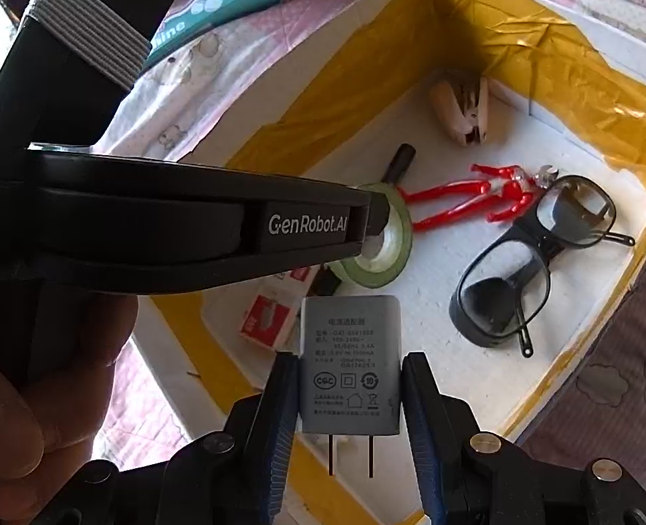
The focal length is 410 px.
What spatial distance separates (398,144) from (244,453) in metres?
0.28

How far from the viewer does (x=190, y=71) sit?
0.42 metres

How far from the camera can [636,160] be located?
0.749 ft

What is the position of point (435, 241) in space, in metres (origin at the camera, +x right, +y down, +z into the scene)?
(0.078, -0.014, 0.281)

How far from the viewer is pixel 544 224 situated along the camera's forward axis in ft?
0.82

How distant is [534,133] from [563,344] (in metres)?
0.17

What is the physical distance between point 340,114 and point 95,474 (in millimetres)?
281

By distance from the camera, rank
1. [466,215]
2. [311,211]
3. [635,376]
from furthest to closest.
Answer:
[466,215]
[635,376]
[311,211]

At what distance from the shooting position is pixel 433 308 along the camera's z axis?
0.27m

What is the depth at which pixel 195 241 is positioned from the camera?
0.06 metres

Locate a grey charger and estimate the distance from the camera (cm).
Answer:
(350, 364), 11.6 cm

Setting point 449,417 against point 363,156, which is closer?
point 449,417

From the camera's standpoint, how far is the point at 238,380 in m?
0.26

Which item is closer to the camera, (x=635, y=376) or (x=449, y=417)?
(x=449, y=417)

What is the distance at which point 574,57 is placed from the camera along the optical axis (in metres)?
0.21

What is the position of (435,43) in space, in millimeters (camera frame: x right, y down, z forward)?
(91, -182, 298)

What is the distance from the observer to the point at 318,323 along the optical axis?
0.12 metres

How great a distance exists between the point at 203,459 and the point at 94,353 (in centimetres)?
4.5
